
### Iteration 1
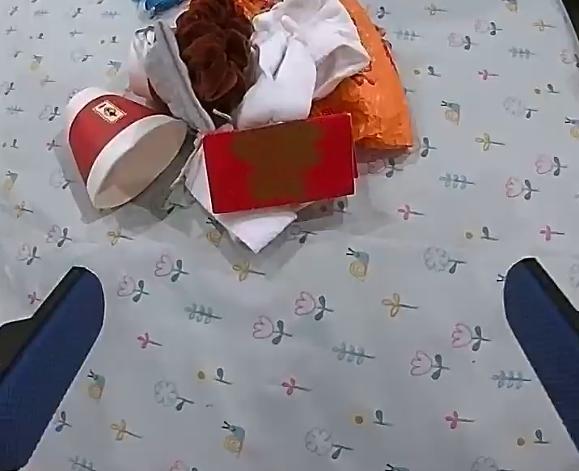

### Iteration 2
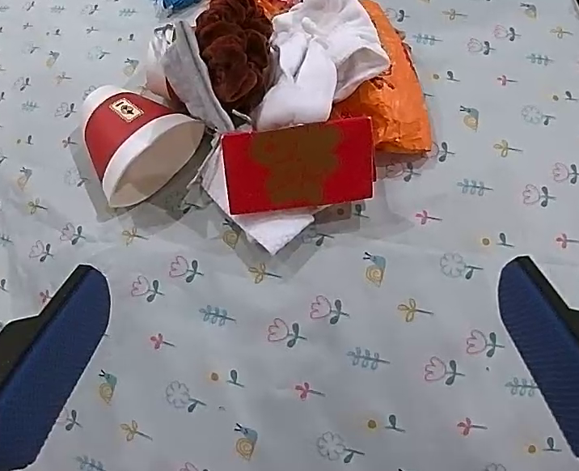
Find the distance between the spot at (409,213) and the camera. Roughly 0.322 metres.
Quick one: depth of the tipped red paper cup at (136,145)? Roughly 0.326 metres.
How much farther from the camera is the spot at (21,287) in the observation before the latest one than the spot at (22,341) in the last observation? 0.249 metres.
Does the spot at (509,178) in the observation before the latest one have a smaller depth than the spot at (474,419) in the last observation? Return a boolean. False
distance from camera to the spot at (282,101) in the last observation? Roughly 0.285 metres.
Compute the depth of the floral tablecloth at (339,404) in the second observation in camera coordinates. Roughly 0.284 metres.
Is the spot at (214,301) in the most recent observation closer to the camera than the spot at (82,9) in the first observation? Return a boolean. True
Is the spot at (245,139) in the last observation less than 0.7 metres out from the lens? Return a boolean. True
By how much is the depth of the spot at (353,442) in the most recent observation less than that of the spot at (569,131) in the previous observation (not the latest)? 0.048 metres.
